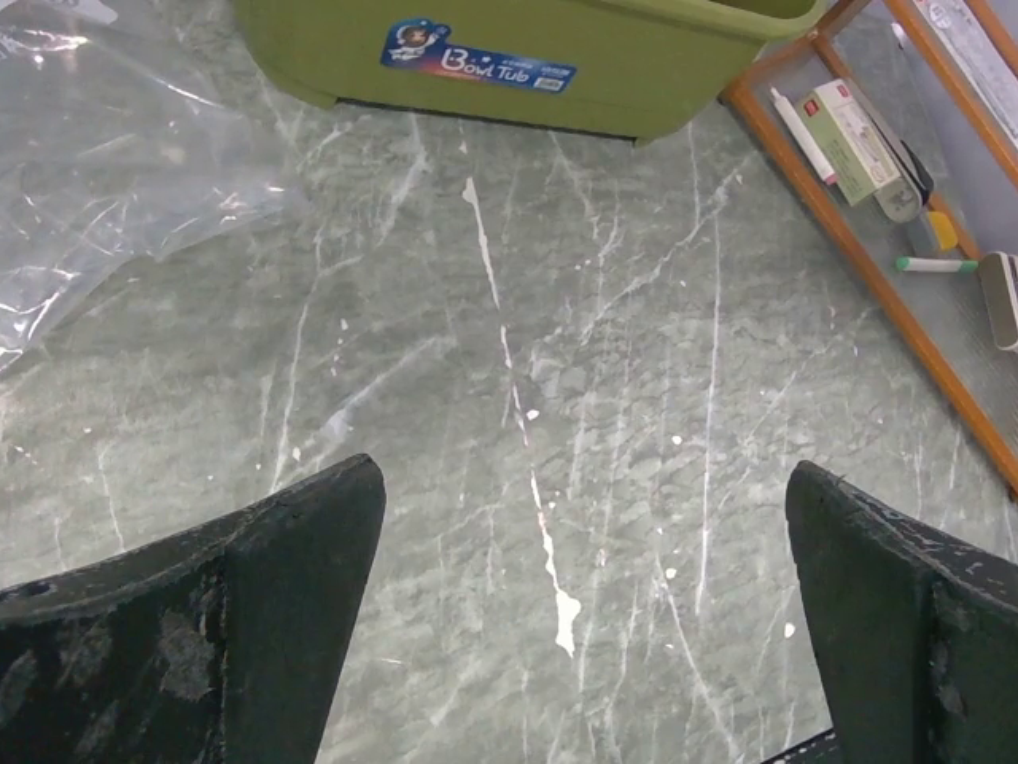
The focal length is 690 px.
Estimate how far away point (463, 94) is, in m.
0.448
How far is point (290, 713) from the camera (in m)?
0.106
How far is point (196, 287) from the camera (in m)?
0.377
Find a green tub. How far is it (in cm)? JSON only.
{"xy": [608, 67], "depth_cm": 44.4}
